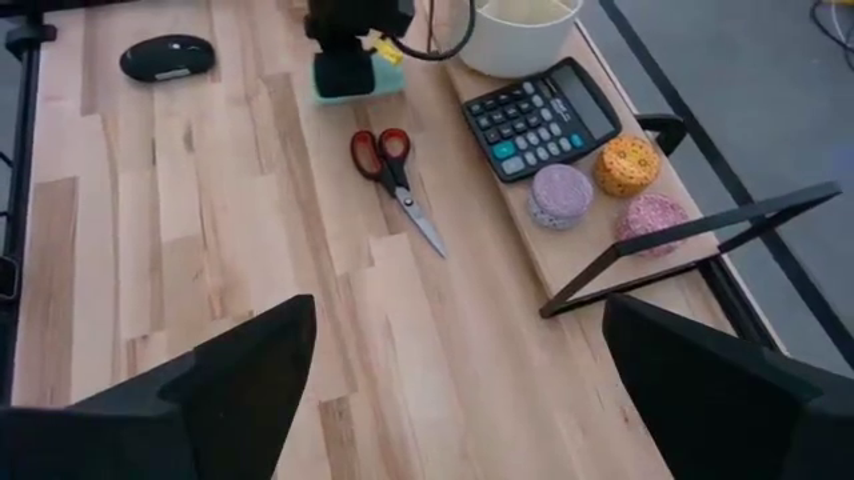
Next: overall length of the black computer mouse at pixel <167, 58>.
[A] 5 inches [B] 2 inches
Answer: A
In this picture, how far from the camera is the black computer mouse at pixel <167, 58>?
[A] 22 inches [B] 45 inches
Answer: A
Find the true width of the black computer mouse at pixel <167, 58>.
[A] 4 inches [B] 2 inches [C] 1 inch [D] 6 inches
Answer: B
